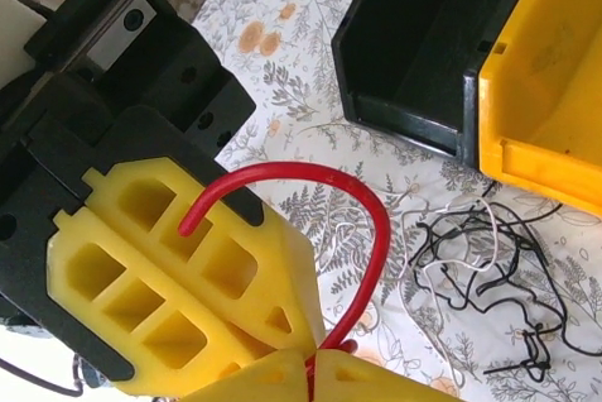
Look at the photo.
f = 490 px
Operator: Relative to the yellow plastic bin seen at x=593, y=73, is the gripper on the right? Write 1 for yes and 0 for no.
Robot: 0
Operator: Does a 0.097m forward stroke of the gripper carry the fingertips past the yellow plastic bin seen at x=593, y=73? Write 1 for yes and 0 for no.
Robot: 0
